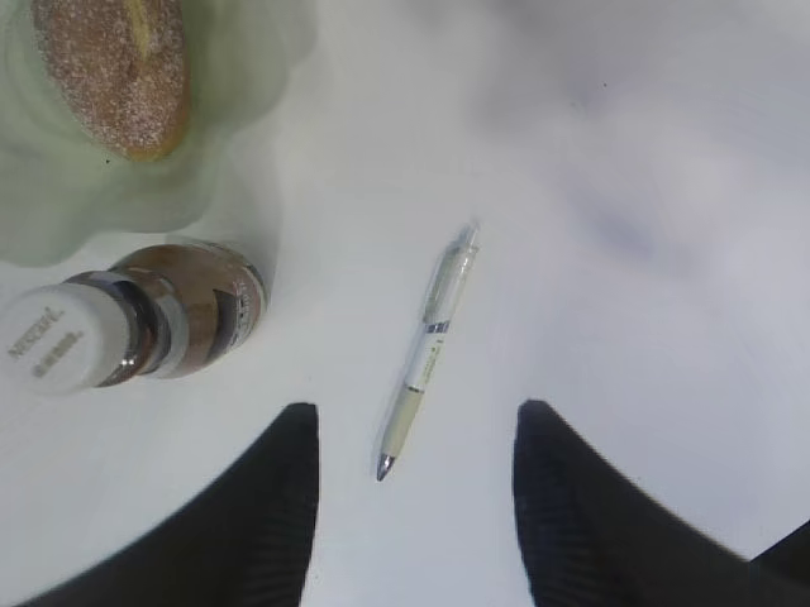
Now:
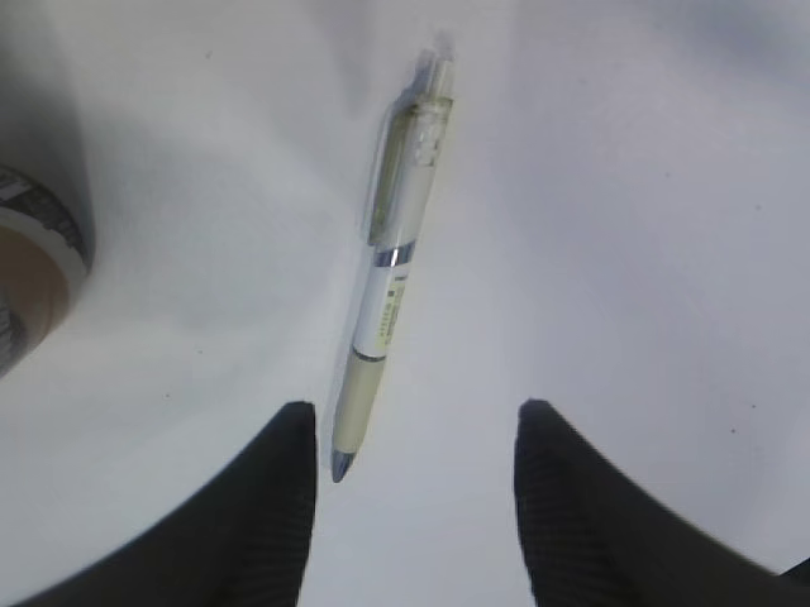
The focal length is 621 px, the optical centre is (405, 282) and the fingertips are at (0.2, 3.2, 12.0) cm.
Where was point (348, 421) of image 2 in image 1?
[394, 433]
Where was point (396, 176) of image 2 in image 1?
[443, 284]
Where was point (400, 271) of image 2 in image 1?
[439, 337]
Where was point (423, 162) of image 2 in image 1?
[459, 277]
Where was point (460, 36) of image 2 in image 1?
[484, 219]
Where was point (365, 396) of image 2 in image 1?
[407, 416]
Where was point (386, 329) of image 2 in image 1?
[427, 372]
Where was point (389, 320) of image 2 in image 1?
[429, 366]
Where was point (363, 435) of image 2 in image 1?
[403, 443]
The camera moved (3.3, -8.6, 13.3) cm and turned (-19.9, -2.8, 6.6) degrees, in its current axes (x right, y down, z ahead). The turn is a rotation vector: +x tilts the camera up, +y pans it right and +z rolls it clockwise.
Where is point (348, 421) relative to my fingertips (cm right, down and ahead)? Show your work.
Match in image 1: (394, 433)
Lens distortion: small
Corrected for the turn = (394, 433) rotated by (19.9, 2.8, -6.6) degrees = (429, 213)
Disparity in y = 213 − 421 = -208 px
Pixels from centre = 213 − 282 = -69 px
Depth = (focal length × move down − pixels from centre × move ahead) / disparity = (621 × (-8.6) − (-69) × 13.3) / (-208) = (-5340.6 − (-917.7)) / (-208) = -4422.9 / (-208) = 21.3 cm
Right of the camera = (x − centre x) × depth / focal length = (348 − 405) × 21.3 / 621 = -2.0 cm
Down from the camera = (y − centre y) × depth / focal length = (421 − 282) × 21.3 / 621 = 4.8 cm
Offset = (right, down, depth) − fingertips = (-2.0, 4.8, 21.3) − (0.2, 3.2, 12.0) = (-2.2, 1.6, 9.3) cm
Between the fingers? no
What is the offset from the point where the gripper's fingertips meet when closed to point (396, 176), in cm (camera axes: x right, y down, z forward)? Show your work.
Match in image 1: (443, 284)
Lens distortion: small
Corrected for the turn = (443, 284) rotated by (19.9, 2.8, -6.6) degrees = (464, 53)
Disparity in y = 53 − 176 = -123 px
Pixels from centre = 53 − 282 = -229 px
Depth = (focal length × move down − pixels from centre × move ahead) / disparity = (621 × (-8.6) − (-229) × 13.3) / (-123) = (-5340.6 − (-3045.7)) / (-123) = -2294.9 / (-123) = 18.7 cm
Right of the camera = (x − centre x) × depth / focal length = (396 − 405) × 18.7 / 621 = -0.3 cm
Down from the camera = (y − centre y) × depth / focal length = (176 − 282) × 18.7 / 621 = -3.2 cm
Offset = (right, down, depth) − fingertips = (-0.3, -3.2, 18.7) − (0.2, 3.2, 12.0) = (-0.5, -6.4, 6.7) cm
Between the fingers? no
